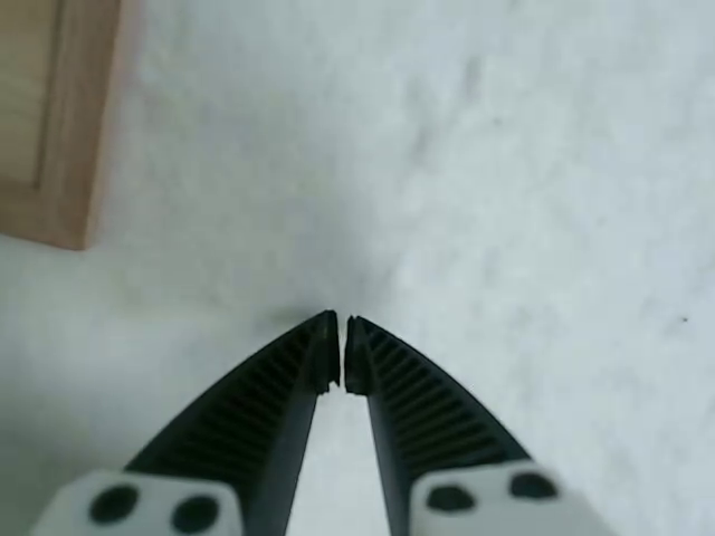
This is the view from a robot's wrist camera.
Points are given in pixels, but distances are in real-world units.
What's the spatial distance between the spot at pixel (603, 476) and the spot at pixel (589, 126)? 9.4 centimetres
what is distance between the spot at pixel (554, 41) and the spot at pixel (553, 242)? 4.5 centimetres
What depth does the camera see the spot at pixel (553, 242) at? 12.2 centimetres
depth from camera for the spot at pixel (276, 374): 10.1 centimetres
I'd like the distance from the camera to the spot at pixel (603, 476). 13.9 centimetres
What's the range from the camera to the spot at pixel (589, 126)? 11.5 centimetres
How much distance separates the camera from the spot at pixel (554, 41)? 11.1 centimetres
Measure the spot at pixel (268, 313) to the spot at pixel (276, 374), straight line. 2.4 centimetres
